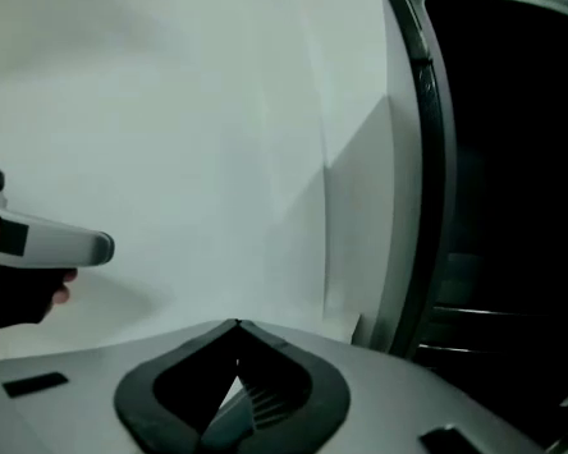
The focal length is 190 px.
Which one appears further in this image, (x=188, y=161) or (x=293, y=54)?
(x=293, y=54)

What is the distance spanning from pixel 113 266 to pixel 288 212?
444 mm

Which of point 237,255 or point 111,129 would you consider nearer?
point 111,129

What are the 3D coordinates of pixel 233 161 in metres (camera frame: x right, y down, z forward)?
(-0.111, -0.150, 0.414)

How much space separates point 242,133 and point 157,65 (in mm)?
240

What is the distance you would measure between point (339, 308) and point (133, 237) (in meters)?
0.634

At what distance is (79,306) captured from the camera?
0.501 feet

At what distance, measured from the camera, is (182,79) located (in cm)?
27.0

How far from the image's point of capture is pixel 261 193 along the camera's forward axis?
521 mm

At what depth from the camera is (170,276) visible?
0.290 meters

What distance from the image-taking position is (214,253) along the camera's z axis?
0.380 m

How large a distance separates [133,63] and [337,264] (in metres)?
0.679

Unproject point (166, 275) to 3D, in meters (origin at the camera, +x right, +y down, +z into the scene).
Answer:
(-0.197, 0.085, 0.283)

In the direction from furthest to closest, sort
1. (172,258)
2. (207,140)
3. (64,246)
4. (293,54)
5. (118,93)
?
(293,54) → (207,140) → (172,258) → (118,93) → (64,246)

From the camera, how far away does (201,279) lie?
1.165ft

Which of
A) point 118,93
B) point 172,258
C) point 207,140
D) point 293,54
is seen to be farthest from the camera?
point 293,54

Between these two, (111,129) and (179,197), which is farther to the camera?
(179,197)

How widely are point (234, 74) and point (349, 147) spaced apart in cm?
34.9

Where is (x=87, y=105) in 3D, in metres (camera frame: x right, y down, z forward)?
(-0.244, -0.165, 0.143)

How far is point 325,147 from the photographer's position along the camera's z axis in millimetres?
527

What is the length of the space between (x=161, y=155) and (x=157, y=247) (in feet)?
0.499

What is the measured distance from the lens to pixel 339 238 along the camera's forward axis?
0.580m

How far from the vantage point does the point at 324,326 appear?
585mm
